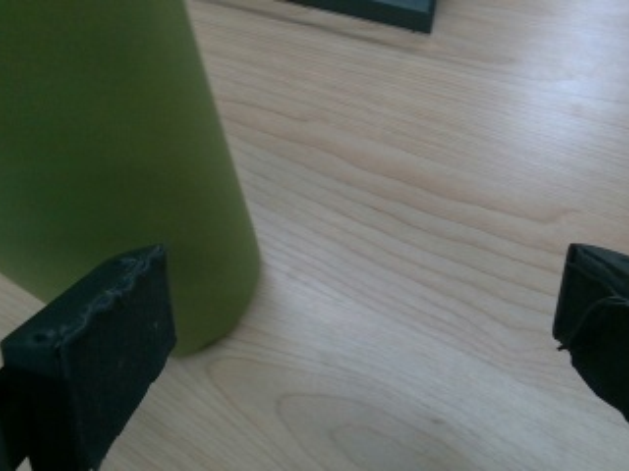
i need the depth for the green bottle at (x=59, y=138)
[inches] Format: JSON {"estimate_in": 3.2}
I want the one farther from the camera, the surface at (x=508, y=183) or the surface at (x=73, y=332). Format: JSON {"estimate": "surface at (x=508, y=183)"}
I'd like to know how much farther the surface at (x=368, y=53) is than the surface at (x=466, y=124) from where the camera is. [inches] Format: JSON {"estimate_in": 1.4}
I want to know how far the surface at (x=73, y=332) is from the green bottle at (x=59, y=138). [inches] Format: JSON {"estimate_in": 1.6}
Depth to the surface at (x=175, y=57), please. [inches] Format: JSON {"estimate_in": 3.6}
